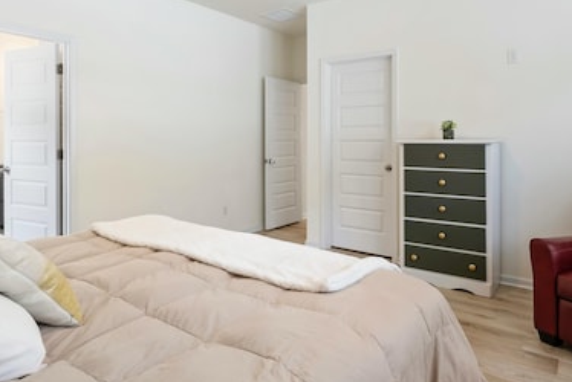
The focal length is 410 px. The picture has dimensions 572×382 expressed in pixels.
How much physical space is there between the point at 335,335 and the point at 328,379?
16 centimetres

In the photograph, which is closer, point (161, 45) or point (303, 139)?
point (161, 45)

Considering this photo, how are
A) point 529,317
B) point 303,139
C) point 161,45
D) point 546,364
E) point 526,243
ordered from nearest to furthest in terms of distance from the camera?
1. point 546,364
2. point 529,317
3. point 526,243
4. point 161,45
5. point 303,139

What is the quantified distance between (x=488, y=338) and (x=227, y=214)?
305cm

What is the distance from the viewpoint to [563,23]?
9.62 feet

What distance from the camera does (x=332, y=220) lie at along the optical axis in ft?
14.6

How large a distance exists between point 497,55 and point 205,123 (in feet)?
9.61

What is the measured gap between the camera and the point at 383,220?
4.14m

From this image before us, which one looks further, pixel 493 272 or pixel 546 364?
pixel 493 272

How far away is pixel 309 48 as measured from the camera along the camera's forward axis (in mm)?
4287

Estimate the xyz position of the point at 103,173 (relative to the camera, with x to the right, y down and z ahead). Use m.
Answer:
(-1.61, -0.17, 3.61)

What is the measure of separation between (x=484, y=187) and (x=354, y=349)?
2405 millimetres

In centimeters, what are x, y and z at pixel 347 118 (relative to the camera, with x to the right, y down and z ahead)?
(66, -79, 425)

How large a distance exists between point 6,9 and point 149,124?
55.8 inches

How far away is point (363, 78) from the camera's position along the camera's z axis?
4083mm

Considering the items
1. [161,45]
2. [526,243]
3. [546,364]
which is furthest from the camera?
[161,45]

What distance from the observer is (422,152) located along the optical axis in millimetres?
3337

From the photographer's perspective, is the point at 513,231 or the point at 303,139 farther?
the point at 303,139

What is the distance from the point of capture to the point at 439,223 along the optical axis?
3314 millimetres

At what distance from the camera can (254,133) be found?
509 cm

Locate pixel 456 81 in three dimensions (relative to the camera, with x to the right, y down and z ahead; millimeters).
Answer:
(1502, -973, 3480)

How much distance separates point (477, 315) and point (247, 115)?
329 cm

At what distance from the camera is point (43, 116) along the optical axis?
3.43 m
